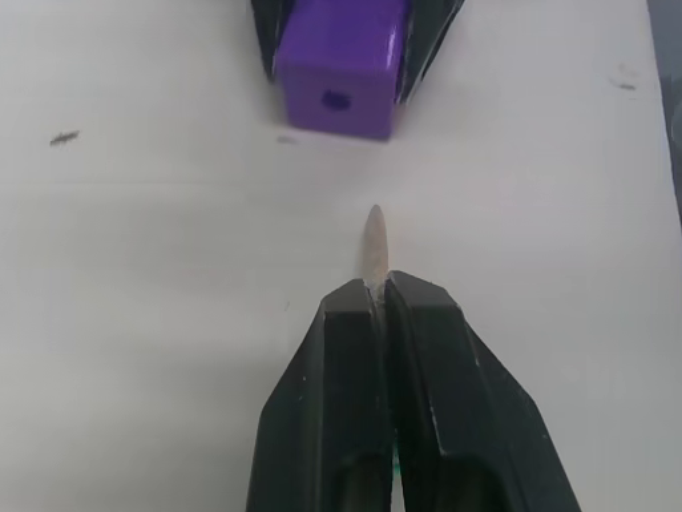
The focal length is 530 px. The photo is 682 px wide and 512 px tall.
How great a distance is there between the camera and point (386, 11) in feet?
0.405

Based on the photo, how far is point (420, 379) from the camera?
0.066 m

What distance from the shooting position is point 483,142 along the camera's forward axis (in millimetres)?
142

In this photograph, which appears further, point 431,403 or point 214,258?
point 214,258

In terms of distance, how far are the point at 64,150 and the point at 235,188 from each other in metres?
0.051

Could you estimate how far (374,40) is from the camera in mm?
121

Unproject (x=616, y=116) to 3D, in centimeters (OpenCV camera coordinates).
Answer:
(7.6, -3.9, 14.5)

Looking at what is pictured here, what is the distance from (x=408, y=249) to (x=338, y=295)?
4.7cm

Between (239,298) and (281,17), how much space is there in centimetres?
6.8

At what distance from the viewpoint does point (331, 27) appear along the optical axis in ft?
0.402

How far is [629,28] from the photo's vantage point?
15.6 cm

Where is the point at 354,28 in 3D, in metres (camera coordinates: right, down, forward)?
(0.003, -0.053, 0.122)

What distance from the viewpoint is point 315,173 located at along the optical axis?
0.140 metres

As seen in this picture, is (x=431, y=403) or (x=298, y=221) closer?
(x=431, y=403)

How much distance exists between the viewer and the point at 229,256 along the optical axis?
0.131 m
